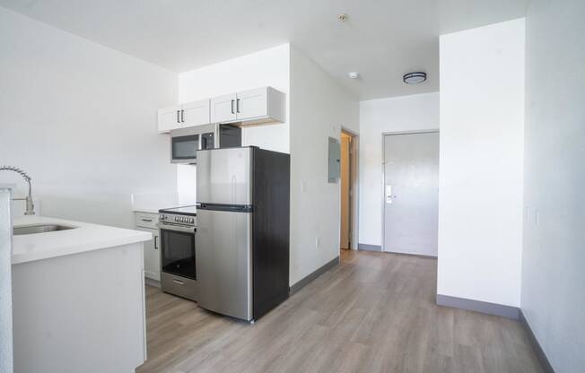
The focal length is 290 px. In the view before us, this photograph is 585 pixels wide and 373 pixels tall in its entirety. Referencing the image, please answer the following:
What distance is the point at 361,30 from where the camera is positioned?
8.87 ft

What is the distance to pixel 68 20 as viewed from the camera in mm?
2602

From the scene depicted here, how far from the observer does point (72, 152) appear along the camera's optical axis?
287cm

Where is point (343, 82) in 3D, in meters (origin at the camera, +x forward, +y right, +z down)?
(4.13, 0.72, -1.49)

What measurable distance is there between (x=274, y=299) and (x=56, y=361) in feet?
5.73

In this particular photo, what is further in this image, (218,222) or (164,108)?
(164,108)

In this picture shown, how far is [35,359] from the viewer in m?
1.16

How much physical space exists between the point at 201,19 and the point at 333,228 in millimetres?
2921

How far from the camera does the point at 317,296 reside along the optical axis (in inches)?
120

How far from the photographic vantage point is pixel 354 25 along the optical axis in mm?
2627

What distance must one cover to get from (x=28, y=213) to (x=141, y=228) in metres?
1.15

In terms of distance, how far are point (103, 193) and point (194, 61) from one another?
1.82 m

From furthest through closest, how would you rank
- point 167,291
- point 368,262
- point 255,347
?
1. point 368,262
2. point 167,291
3. point 255,347

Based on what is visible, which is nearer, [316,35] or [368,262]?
[316,35]

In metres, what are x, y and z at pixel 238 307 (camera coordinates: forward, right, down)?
(2.45, -0.46, 1.02)

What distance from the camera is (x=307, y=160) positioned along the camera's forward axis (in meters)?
3.36

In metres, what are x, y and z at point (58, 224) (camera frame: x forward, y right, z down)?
(1.96, -1.59, 0.26)

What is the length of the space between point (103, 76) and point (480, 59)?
3782mm

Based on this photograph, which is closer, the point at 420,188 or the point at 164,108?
the point at 164,108

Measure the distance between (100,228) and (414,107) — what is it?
4570 millimetres

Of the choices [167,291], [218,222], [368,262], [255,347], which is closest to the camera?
[255,347]

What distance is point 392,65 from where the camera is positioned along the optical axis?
11.5 ft

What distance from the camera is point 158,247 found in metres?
3.12
